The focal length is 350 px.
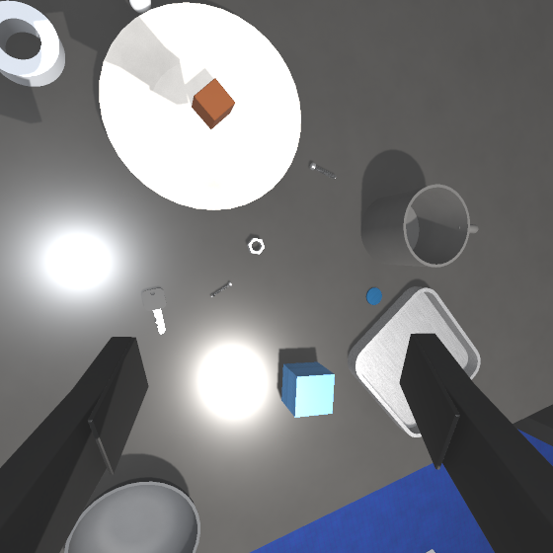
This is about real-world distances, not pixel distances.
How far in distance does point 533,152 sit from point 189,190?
48.8cm

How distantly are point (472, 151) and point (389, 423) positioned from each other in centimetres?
37.5

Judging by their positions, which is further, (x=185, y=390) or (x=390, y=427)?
(x=390, y=427)

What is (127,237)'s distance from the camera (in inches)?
13.40

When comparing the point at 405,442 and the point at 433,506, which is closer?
the point at 405,442

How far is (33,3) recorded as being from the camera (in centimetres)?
30.3

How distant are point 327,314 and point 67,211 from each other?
29.0 centimetres

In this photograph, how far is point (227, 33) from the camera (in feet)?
1.113

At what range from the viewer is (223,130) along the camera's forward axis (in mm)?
357

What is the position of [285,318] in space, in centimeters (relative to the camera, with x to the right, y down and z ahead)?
(1.1, 4.8, 39.8)

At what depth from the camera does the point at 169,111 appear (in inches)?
13.39

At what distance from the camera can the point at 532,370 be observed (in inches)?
20.82

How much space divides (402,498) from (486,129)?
1360 mm

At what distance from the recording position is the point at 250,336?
0.386m

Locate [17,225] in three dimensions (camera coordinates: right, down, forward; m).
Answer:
(-0.232, -0.045, 0.312)

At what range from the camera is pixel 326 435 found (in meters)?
0.425

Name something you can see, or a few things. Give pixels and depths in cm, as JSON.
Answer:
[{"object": "coin", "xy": [373, 296], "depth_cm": 43.0}, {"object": "bolt", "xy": [221, 289], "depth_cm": 36.9}, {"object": "block", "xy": [307, 389], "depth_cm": 36.5}, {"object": "nut", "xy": [260, 243], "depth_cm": 37.6}, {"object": "plate", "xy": [167, 119], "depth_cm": 34.0}, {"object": "key", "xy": [155, 305], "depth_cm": 35.0}]

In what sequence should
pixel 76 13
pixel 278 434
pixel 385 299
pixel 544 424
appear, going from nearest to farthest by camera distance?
1. pixel 76 13
2. pixel 278 434
3. pixel 385 299
4. pixel 544 424
